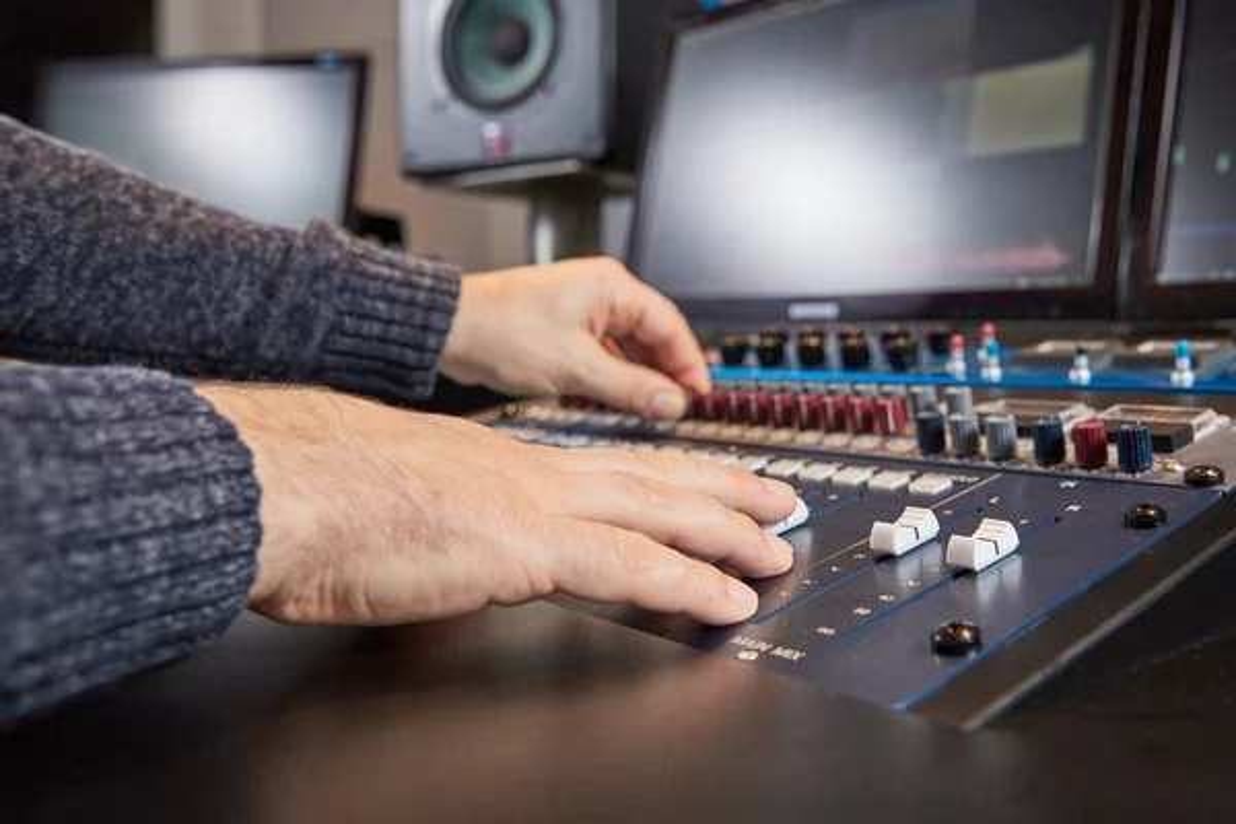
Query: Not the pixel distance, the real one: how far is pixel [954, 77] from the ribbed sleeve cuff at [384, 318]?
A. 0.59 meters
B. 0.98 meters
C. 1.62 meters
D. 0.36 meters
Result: D
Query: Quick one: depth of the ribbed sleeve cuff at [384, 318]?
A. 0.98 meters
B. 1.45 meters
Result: A
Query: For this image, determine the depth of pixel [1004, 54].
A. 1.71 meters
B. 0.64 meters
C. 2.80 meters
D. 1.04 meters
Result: D
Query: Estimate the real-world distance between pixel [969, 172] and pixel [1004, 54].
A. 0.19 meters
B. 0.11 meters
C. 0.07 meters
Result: C
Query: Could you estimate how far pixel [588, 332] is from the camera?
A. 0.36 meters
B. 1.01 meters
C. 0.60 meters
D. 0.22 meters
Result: B
